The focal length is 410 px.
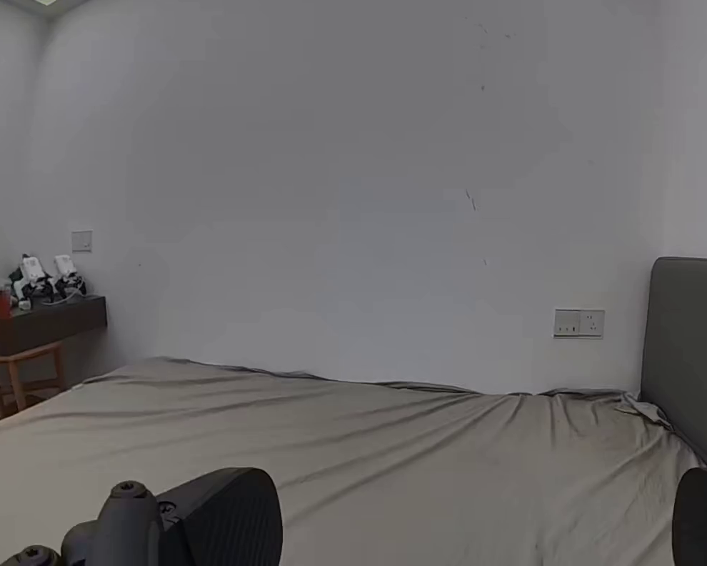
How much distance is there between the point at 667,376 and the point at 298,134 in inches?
57.91

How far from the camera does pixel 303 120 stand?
141.2cm

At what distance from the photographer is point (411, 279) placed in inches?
53.26

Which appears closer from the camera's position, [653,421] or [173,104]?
[653,421]

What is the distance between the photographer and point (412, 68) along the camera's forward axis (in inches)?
50.75

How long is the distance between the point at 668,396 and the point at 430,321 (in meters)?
0.810

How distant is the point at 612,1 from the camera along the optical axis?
3.438 ft

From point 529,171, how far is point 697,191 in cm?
55.4

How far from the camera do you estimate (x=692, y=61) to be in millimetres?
841

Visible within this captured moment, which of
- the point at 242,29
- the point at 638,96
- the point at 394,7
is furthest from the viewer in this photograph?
the point at 242,29

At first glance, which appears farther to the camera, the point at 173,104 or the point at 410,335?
the point at 173,104

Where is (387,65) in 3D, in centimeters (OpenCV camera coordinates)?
(8.0, -76.3, 131.2)

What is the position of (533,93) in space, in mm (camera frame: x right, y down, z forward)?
(571, -652, 1180)

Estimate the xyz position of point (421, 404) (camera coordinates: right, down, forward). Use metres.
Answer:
(0.202, 0.379, 1.225)

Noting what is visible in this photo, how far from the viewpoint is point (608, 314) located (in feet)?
3.854

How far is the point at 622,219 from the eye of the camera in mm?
1131

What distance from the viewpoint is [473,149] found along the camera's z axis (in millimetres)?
1257

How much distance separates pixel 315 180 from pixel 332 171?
68mm

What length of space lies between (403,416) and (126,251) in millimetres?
1391

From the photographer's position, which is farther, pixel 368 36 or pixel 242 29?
pixel 242 29

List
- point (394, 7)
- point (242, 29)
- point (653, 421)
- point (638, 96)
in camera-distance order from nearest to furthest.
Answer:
point (653, 421) < point (638, 96) < point (394, 7) < point (242, 29)

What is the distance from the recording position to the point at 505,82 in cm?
120.4

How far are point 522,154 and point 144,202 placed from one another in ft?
4.999
